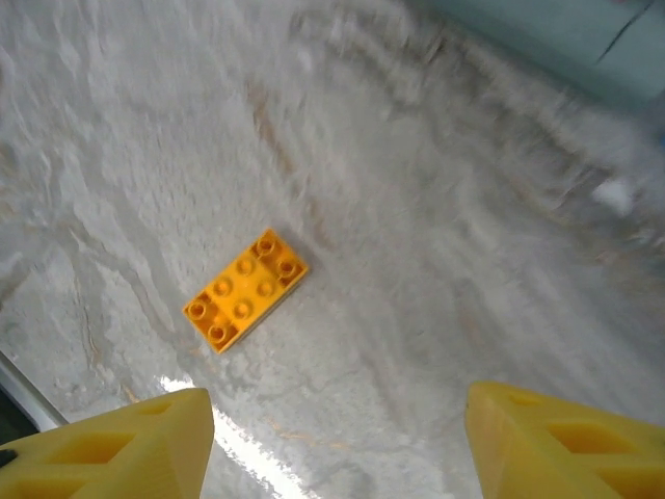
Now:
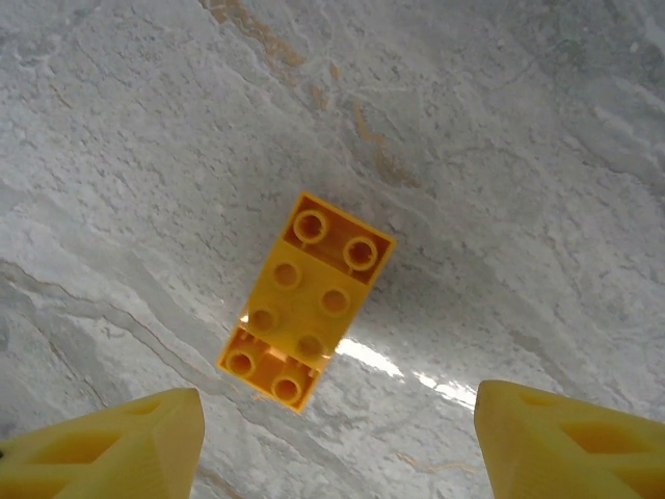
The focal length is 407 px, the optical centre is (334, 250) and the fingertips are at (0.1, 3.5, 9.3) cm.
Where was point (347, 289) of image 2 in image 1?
[273, 285]
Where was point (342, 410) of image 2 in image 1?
[243, 376]
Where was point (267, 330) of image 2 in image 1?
[221, 294]
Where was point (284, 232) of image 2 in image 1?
[250, 247]
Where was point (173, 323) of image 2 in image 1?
[161, 287]
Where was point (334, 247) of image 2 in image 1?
[273, 261]
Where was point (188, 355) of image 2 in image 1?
[161, 310]
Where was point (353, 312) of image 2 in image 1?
[271, 300]
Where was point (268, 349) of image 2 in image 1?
[217, 306]
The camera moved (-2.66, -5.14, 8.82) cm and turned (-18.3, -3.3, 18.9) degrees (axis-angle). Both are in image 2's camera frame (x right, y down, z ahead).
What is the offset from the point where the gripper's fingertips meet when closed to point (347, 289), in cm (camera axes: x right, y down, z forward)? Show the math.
Same point in image 1: (273, 285)
Lens distortion: small
Without the rotation = (273, 285) rotated by (18.3, 3.3, -18.9) degrees = (289, 170)
Disparity in y = 170 − 289 = -119 px
Pixels from centre = 170 − 250 = -80 px
Depth = (focal length × move down − pixels from centre × move ahead) ÷ disparity = (407 × (-5.14) − (-80) × 8.82) ÷ (-119) = (-2091.98 − (-705.6)) ÷ (-119) = -1386.38 ÷ (-119) = 11.7 cm
Right of the camera = (x − centre x) × depth ÷ focal length = (347 − 334) × 11.7 ÷ 407 = 0.4 cm
Down from the camera = (y − centre y) × depth ÷ focal length = (289 − 250) × 11.7 ÷ 407 = 1.1 cm
Offset = (right, down, depth) − fingertips = (0.4, 1.1, 11.7) − (0.1, 3.5, 9.3) = (0.3, -2.4, 2.4) cm
Between the fingers? no
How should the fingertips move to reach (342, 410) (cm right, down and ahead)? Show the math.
Same point in image 1: (243, 376)
Lens distortion: small
Without the rotation = (243, 376) rotated by (18.3, 3.3, -18.9) degrees = (293, 261)
Disparity in y = 261 − 410 = -149 px
Pixels from centre = 261 − 250 = 11 px
Depth = (focal length × move down − pixels from centre × move ahead) ÷ disparity = (407 × (-5.14) − 11 × 8.82) ÷ (-149) = (-2091.98 − 97.02) ÷ (-149) = -2189 ÷ (-149) = 14.7 cm
Right of the camera = (x − centre x) × depth ÷ focal length = (342 − 334) × 14.7 ÷ 407 = 0.3 cm
Down from the camera = (y − centre y) × depth ÷ focal length = (410 − 250) × 14.7 ÷ 407 = 5.8 cm
Offset = (right, down, depth) − fingertips = (0.3, 5.8, 14.7) − (0.1, 3.5, 9.3) = (0.2, 2.3, 5.4) cm
Between the fingers? no
